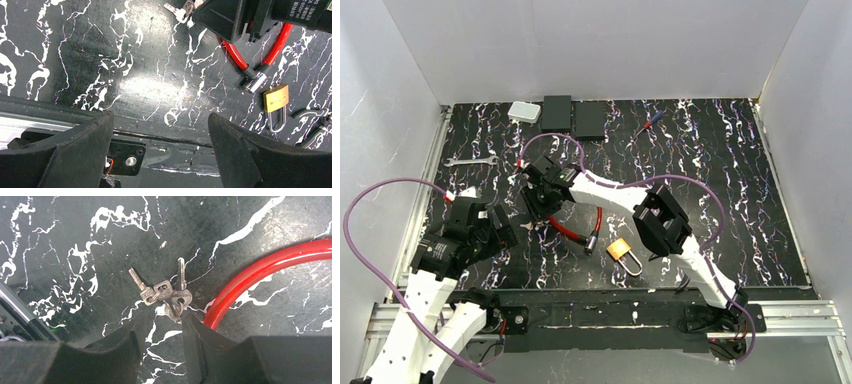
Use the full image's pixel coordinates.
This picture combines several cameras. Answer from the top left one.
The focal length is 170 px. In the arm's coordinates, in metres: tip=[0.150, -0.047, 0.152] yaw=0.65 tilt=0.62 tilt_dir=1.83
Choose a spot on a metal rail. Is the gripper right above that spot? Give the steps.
Metal rail: pixel (47, 121)
Spot straight below the gripper: (138, 81)
Error right in the image ≈ -0.147 m
Error up in the image ≈ -0.058 m
Image right, in the arm's axes = (cos(yaw), sin(yaw)) = (cos(0.65), sin(0.65)) = (0.796, 0.605)
Image up, in the arm's axes = (-sin(yaw), cos(yaw)) = (-0.605, 0.796)
Move = error right × image right + error up × image up = -0.147 × (0.796, 0.605) + (-0.058) × (-0.605, 0.796) = (-0.082, -0.135) m
Target = tip + move = (0.150, -0.047) + (-0.082, -0.135) = (0.068, -0.182) m
Length of the move = √((-0.082)² + (-0.135)²) = 0.158 m
Lined up (within 0.02 m)? 0.158 ≥ 0.02, so no
